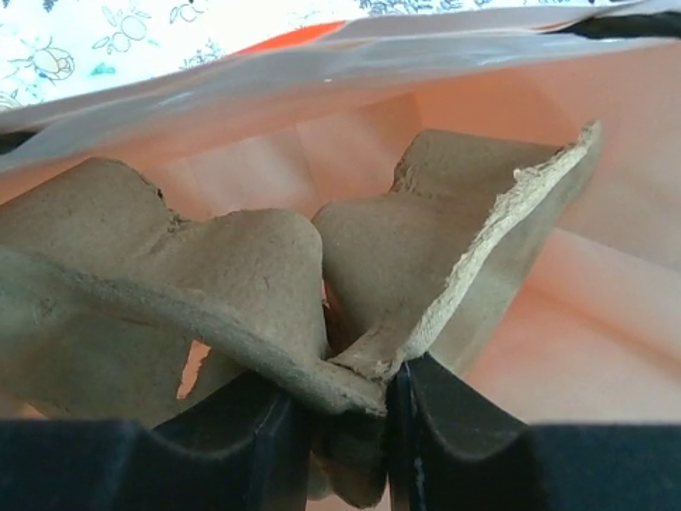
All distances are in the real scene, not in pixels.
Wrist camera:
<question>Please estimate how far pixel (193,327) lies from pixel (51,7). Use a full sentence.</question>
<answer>Pixel (193,327) and pixel (51,7) sit about 26 cm from each other.</answer>
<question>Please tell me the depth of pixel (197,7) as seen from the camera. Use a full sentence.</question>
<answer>The camera's distance to pixel (197,7) comes out to 29 cm.</answer>
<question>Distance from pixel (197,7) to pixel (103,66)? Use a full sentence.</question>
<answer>The actual distance between pixel (103,66) and pixel (197,7) is close to 6 cm.</answer>
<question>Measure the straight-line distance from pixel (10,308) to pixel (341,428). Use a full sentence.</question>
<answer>Pixel (341,428) lies at a distance from pixel (10,308) of about 7 cm.</answer>
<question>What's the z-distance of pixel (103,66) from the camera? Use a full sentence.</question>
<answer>From the lens, pixel (103,66) is about 29 cm away.</answer>
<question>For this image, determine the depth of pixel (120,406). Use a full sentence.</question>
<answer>Along the camera's viewing axis, pixel (120,406) is 12 cm out.</answer>
